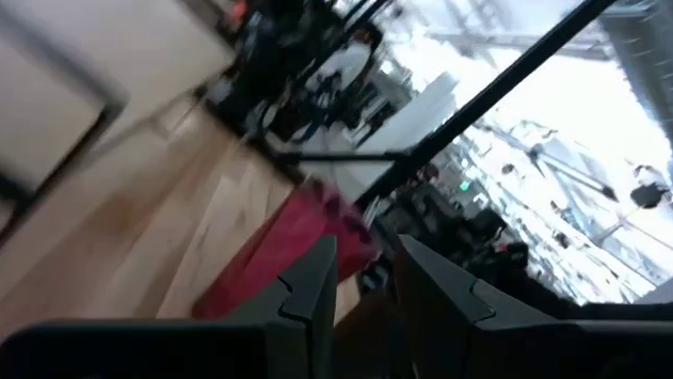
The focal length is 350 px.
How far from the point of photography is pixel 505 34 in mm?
4130

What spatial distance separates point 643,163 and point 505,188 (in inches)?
60.97

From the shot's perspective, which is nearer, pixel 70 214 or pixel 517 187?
pixel 70 214

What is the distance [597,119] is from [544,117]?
0.789 meters

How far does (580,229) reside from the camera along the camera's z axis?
427.0 cm

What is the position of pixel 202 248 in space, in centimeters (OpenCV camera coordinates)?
(-14.7, 6.4, 37.7)

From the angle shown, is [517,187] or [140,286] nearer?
[140,286]

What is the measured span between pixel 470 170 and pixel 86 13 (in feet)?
16.461

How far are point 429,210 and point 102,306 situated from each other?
0.912 m

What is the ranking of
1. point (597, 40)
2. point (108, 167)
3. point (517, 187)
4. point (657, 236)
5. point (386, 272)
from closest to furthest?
point (108, 167) < point (386, 272) < point (597, 40) < point (657, 236) < point (517, 187)

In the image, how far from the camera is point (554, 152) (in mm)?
4250

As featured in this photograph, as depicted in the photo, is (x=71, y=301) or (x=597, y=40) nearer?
(x=71, y=301)

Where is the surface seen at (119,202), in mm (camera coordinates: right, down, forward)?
(-207, 12, 329)

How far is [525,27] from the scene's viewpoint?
3722 millimetres

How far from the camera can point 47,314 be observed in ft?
0.705

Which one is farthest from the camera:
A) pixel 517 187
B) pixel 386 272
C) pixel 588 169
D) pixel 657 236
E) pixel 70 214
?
pixel 517 187

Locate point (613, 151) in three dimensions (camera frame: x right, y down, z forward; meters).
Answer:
(2.861, -0.396, 3.501)

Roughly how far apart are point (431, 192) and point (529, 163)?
4.091m

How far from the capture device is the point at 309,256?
3.45 inches

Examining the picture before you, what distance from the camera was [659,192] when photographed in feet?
10.601

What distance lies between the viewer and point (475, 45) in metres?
4.712

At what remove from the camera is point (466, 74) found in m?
4.884

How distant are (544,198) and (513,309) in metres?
5.160
